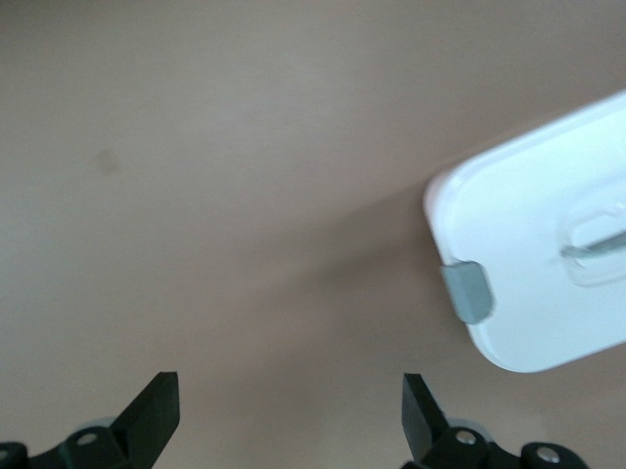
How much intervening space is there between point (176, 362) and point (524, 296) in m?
0.460

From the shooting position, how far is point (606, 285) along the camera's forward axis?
0.376 m

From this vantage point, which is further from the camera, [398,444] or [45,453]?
[398,444]

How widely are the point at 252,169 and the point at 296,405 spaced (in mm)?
352

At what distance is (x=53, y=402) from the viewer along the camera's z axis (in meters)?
0.561

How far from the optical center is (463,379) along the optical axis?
55.4 cm

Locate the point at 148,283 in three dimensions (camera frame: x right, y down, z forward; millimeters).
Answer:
(-230, 62, 518)

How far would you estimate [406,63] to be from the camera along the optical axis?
0.453m

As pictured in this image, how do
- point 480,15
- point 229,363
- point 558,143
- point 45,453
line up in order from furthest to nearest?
point 229,363
point 480,15
point 558,143
point 45,453

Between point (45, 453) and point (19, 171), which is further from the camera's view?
point (19, 171)

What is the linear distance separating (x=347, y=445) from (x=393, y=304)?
245 millimetres

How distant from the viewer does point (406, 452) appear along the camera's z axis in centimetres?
58.7

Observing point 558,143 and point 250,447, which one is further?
point 250,447

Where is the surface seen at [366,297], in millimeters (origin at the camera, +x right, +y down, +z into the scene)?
(69, 81, 525)

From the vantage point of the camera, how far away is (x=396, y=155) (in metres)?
0.478

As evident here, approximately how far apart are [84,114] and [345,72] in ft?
1.068

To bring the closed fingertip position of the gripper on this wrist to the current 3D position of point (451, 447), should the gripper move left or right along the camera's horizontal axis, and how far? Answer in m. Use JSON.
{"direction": "right", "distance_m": 0.046}

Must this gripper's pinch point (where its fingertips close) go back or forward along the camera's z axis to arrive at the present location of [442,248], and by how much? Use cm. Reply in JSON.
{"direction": "forward", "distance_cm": 20.6}

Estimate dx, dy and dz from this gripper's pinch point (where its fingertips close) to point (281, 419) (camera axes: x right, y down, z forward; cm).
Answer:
(-4.2, 21.1, 40.6)

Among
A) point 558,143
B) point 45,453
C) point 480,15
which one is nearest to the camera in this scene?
point 45,453

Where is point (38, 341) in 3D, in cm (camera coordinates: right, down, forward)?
(-39.7, 14.7, 53.8)

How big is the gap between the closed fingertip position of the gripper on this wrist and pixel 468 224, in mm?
258

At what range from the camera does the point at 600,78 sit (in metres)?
0.458

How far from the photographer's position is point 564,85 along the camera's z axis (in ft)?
1.509

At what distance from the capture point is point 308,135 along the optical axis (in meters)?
0.472

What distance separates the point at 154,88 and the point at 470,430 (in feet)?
1.600

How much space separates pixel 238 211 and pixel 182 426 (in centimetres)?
34.5
